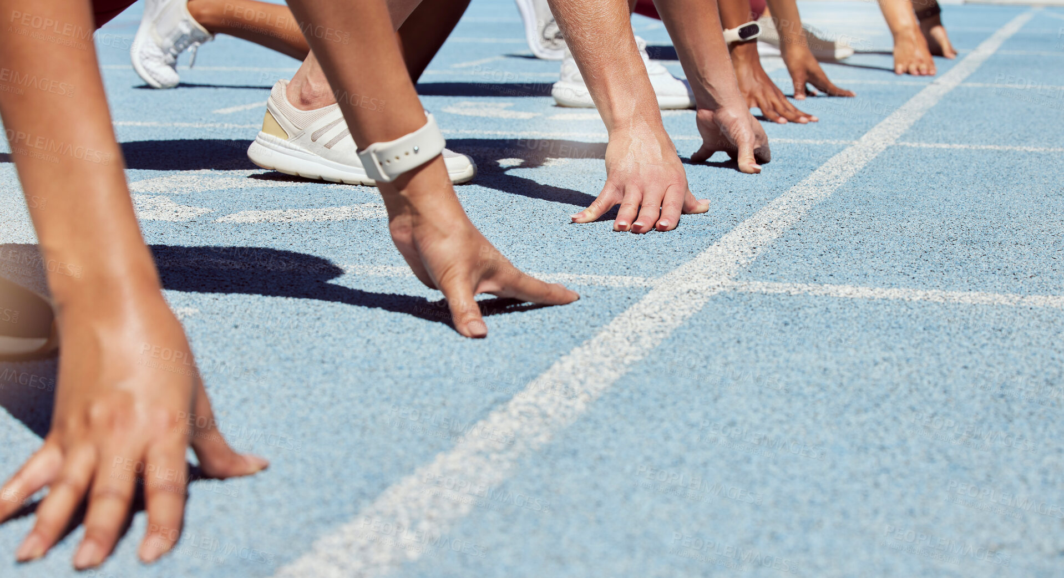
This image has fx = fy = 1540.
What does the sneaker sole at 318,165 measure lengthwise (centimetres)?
25 cm
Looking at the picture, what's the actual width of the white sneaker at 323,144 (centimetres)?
8 cm
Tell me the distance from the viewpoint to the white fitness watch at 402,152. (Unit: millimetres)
1133 mm
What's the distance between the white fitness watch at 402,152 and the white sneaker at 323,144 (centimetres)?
62 cm
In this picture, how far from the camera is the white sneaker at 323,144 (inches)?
68 in
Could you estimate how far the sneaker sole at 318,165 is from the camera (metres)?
1.74 m
